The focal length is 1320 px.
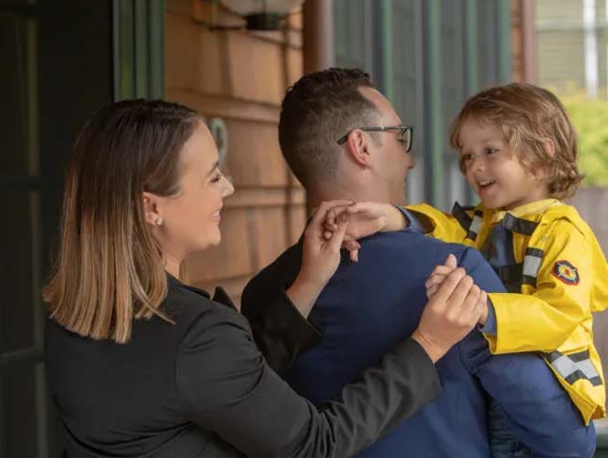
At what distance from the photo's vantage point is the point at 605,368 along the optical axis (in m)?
11.7

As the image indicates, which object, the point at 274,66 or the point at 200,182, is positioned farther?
the point at 274,66

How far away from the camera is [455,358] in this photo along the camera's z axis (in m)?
2.04

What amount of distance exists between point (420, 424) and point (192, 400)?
43 centimetres

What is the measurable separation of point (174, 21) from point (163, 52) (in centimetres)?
38

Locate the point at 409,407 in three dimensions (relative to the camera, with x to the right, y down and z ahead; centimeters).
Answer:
(15, 26, 193)

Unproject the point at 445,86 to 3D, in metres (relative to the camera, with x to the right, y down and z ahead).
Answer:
(0.82, -0.83, 7.66)

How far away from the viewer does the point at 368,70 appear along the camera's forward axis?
19.7ft

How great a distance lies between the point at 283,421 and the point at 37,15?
1878 mm

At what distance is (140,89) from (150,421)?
1.73m

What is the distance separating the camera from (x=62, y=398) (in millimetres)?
1878

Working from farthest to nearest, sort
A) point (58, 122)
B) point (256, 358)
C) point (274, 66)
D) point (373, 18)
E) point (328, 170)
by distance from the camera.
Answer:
point (373, 18) → point (274, 66) → point (58, 122) → point (328, 170) → point (256, 358)

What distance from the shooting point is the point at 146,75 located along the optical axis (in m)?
3.41

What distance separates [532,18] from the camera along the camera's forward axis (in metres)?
10.3

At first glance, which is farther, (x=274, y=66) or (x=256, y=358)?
(x=274, y=66)

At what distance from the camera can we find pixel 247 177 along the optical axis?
4502 millimetres

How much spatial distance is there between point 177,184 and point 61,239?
20 centimetres

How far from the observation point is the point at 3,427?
3.25 metres

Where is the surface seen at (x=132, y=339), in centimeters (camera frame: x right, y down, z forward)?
(-23, 15, 180)

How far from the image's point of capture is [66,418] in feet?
6.21

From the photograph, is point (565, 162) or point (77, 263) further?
point (565, 162)

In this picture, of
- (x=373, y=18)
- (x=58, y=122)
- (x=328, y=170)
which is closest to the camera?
(x=328, y=170)

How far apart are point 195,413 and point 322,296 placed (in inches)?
17.0
